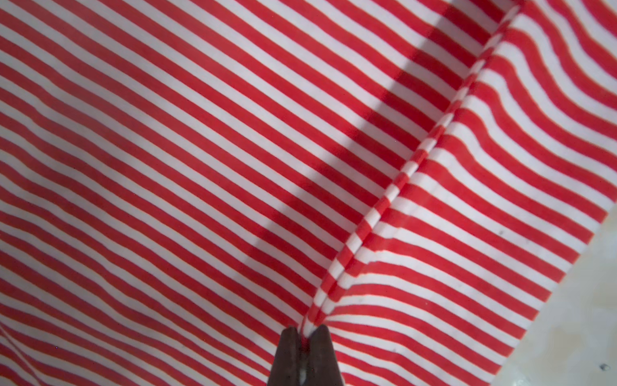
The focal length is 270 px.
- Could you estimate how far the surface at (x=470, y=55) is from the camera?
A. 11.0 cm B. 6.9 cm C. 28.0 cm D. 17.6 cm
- A
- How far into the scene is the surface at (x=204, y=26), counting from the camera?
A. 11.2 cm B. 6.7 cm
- A
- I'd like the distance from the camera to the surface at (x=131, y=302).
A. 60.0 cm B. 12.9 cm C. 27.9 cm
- B
